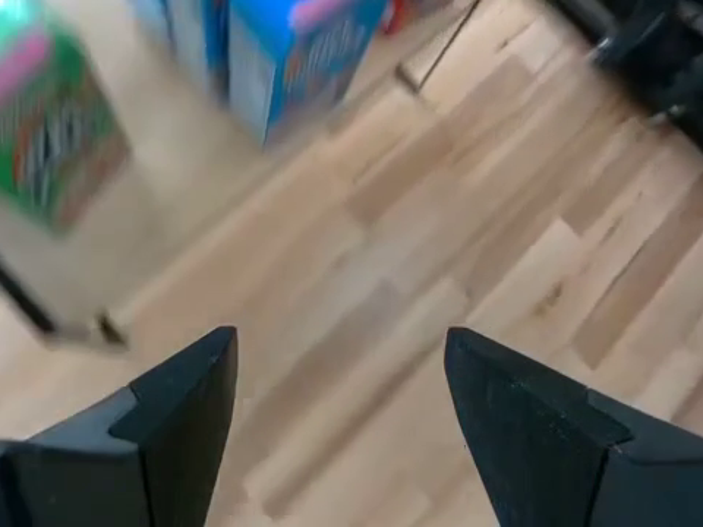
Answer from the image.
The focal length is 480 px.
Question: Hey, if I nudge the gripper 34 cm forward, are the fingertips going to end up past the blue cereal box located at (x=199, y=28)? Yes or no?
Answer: Yes.

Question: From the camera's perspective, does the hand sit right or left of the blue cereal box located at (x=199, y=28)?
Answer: right

